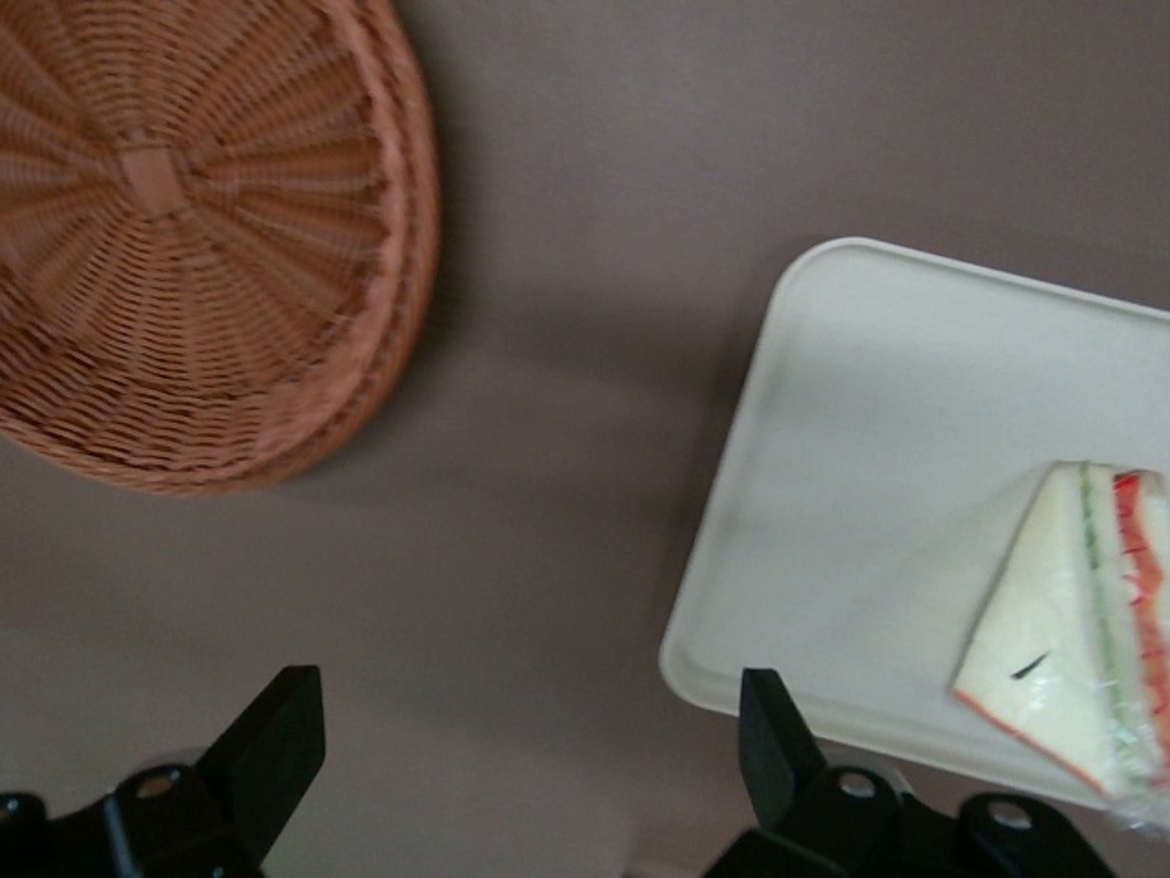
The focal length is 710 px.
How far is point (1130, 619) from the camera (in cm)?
30.8
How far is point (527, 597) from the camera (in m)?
0.407
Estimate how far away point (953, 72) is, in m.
0.295
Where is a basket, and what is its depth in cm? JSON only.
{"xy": [165, 218], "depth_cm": 33.9}
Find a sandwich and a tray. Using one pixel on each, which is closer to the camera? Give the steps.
Sandwich: at (1081, 621), depth ≈ 31.0 cm
Tray: at (860, 405), depth ≈ 34.6 cm
Depths: 31.0 < 34.6
Closer: sandwich
